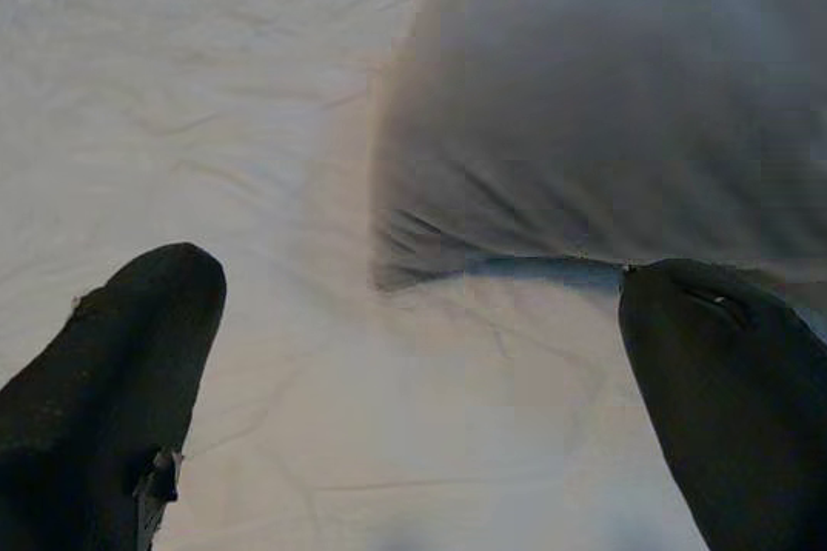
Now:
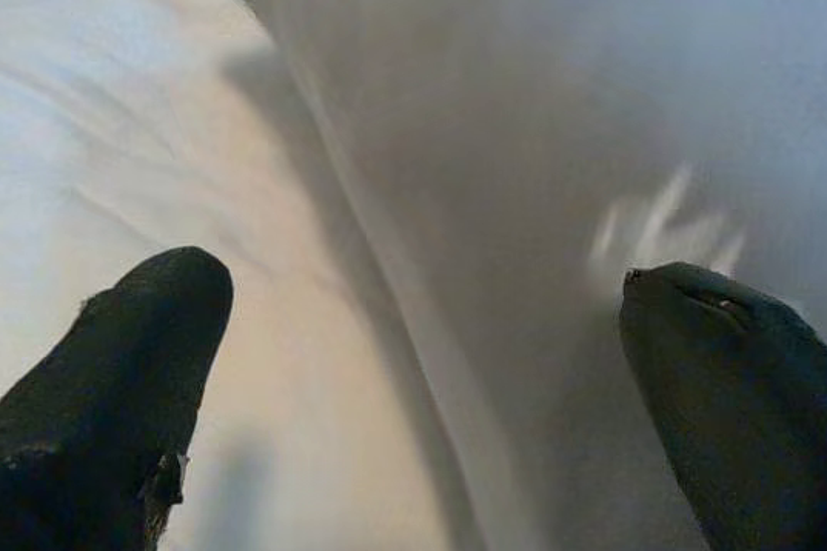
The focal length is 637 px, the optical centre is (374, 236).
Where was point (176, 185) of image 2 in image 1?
[312, 236]
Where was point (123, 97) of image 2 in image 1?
[279, 176]
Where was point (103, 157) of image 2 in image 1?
[262, 222]
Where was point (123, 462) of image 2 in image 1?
on the gripper
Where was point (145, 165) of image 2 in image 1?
[291, 223]
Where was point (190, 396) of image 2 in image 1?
on the gripper
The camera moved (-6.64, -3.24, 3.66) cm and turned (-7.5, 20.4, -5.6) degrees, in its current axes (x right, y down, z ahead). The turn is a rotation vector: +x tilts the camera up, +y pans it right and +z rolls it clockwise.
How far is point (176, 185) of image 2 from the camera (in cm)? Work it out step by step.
Match in image 1: (312, 236)
Lens distortion: small
Corrected for the turn = (312, 236) rotated by (7.5, -20.4, 5.6) degrees = (67, 128)
Disparity in x = 67 - 176 = -109 px
Pixels from centre = 67 - 374 = -307 px
Depth = (focal length * move right - pixels from centre * move ahead) / disparity = (637 * (-6.64) - (-307) * 3.66) / (-109) = (-4229.68 - (-1123.62)) / (-109) = -3106.06 / (-109) = 28.5 cm
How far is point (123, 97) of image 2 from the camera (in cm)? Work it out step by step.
Match in image 1: (279, 176)
Lens distortion: small
Corrected for the turn = (279, 176) rotated by (7.5, -20.4, 5.6) degrees = (29, 53)
Disparity in x = 29 - 123 = -94 px
Pixels from centre = 29 - 374 = -345 px
Depth = (focal length * move right - pixels from centre * move ahead) / disparity = (637 * (-6.64) - (-345) * 3.66) / (-94) = (-4229.68 - (-1262.7)) / (-94) = -2966.98 / (-94) = 31.6 cm
